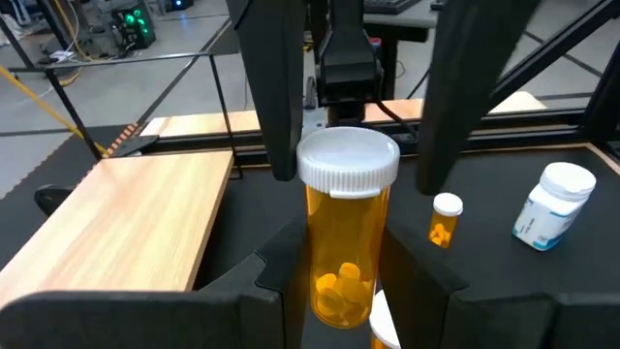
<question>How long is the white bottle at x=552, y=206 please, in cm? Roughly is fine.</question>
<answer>~9 cm.</answer>
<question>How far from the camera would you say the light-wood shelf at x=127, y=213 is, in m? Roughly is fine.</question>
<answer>~0.35 m.</answer>
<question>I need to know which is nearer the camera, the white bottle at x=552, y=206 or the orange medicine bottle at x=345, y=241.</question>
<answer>The orange medicine bottle.</answer>
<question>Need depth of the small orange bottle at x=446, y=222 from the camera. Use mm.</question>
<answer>~309 mm.</answer>
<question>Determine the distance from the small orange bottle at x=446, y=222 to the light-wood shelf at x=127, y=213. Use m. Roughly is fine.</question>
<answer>~0.34 m.</answer>
